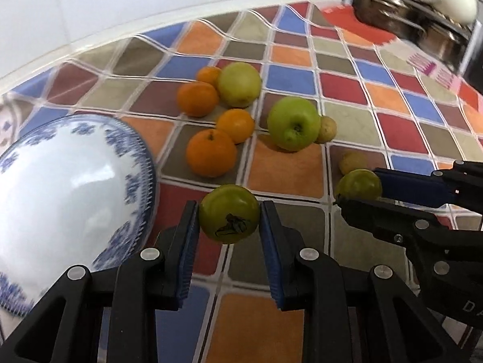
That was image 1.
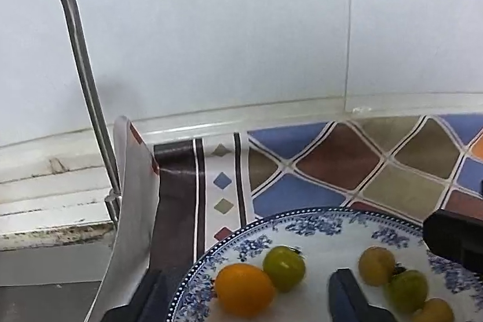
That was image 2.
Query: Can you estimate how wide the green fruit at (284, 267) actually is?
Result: 24mm
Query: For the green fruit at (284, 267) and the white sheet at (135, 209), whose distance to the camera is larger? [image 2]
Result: the white sheet
